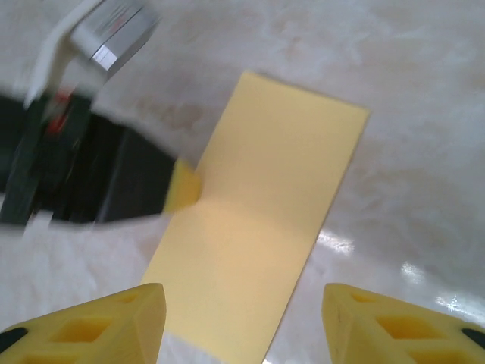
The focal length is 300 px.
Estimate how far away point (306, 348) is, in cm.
18.6
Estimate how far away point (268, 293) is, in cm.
20.1
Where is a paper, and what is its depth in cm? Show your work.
Pixel: (231, 255)
Edge pixels: (193, 342), (302, 90)
Size in pixels = √((302 − 193)² + (342 − 90)²) = 275 px
Real size ≈ 20.1 cm
Distance = focal length × real size / size in pixels = 300 × 20.1 / 275 = 21.9 cm
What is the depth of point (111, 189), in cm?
14.6
